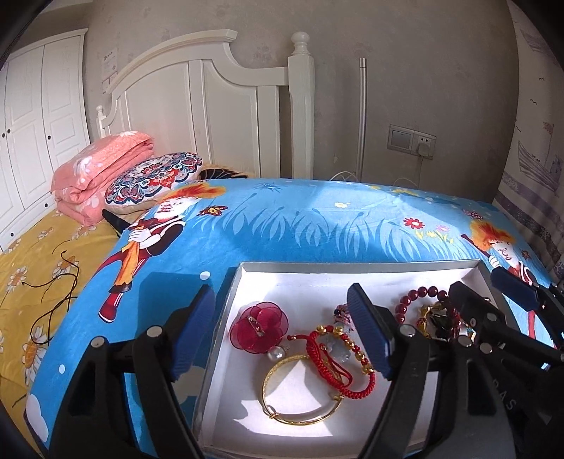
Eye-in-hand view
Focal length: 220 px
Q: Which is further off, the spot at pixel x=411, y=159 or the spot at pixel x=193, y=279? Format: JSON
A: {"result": "spot at pixel x=411, y=159"}
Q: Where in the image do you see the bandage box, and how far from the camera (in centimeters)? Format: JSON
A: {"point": null, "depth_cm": null}
